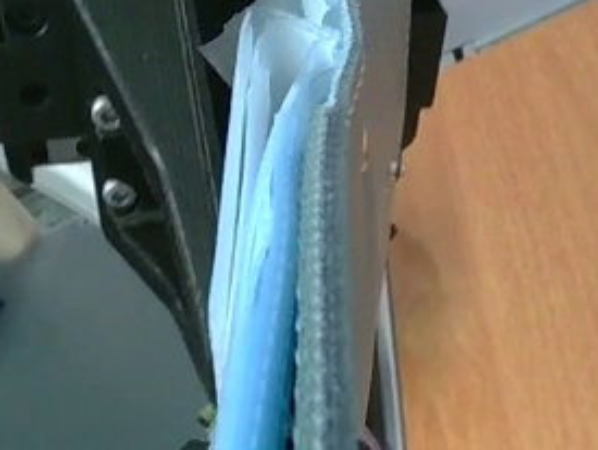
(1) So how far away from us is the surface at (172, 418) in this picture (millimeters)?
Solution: 585
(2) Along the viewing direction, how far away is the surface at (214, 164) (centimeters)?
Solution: 13.8
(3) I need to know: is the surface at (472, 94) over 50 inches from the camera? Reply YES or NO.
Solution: NO
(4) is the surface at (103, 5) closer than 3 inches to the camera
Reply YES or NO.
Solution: NO
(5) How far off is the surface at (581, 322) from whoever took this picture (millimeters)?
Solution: 467
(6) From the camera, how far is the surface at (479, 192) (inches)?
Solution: 22.4
